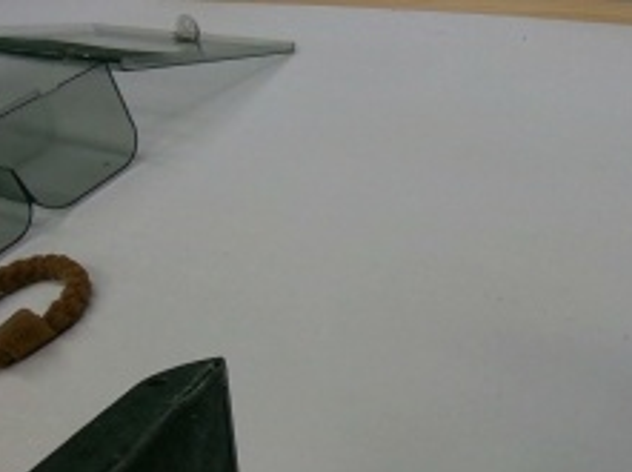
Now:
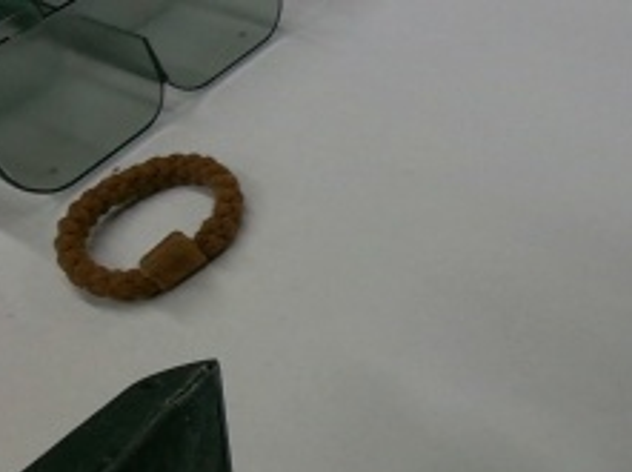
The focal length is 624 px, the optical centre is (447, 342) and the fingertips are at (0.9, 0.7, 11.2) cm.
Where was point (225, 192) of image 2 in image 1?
[72, 280]
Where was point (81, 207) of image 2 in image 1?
out of view
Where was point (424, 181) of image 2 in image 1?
[240, 259]
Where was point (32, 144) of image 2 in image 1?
out of view
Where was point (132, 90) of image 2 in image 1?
[6, 211]
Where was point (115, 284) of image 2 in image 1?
out of view
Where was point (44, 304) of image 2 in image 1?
out of view
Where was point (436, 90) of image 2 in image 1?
[259, 192]
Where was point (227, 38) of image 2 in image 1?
[93, 168]
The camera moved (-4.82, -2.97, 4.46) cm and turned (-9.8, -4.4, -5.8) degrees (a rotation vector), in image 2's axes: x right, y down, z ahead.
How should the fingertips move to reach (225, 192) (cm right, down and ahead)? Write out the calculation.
In image 1: (72, 280)
Lens distortion: small
With the camera's turn undone = (72, 280) rotated by (9.8, 4.4, 5.8) degrees = (136, 139)
Disparity in x = 136 − 225 = -89 px
Pixels from centre = 136 − 447 = -311 px
Depth = (focal length × move right − pixels from centre × move ahead) / disparity = (624 × (-4.82) − (-311) × 4.46) / (-89) = (-3007.68 − (-1387.06)) / (-89) = -1620.62 / (-89) = 18.2 cm
Right of the camera = (x − centre x) × depth / focal length = (225 − 447) × 18.2 / 624 = -6.5 cm
Down from the camera = (y − centre y) × depth / focal length = (192 − 342) × 18.2 / 624 = -4.4 cm
From the fingertips = (right, down, depth) − fingertips = (-6.5, -4.4, 18.2) − (0.9, 0.7, 11.2) = (-7.4, -5.1, 7.0) cm
Would closing now pinch that exact spot? no
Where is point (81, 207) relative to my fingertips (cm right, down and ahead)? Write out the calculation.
In image 1: out of view, so can't triangulate
Depth by eye ≈ 18.1 cm
Right of the camera = (x − centre x) × depth / focal length = (81 − 447) × 18.1 / 624 = -10.6 cm
Down from the camera = (y − centre y) × depth / focal length = (207 − 342) × 18.1 / 624 = -3.9 cm
From the fingertips = (right, down, depth) − fingertips = (-10.6, -3.9, 18.1) − (0.9, 0.7, 11.2) = (-11.5, -4.6, 6.9) cm
Would closing now pinch that exact spot? no
